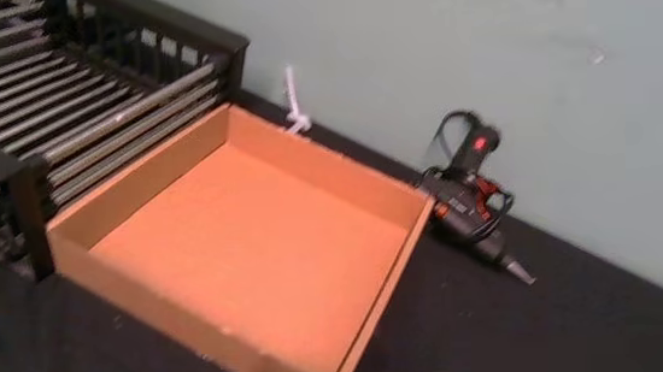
Let's figure out how wide the brown box is.
A. 19.8 cm
B. 10.2 cm
Answer:
A. 19.8 cm
what depth is the brown box at
A. 190.8 cm
B. 109.1 cm
C. 35.7 cm
D. 62.4 cm
Answer:
C. 35.7 cm
